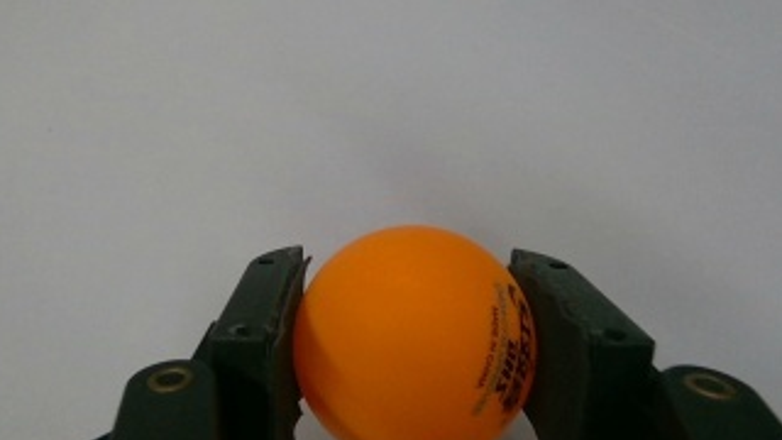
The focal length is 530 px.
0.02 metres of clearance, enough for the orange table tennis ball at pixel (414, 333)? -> no
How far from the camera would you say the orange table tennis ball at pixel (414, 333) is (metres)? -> Looking through the camera, the orange table tennis ball at pixel (414, 333) is about 0.068 metres away.
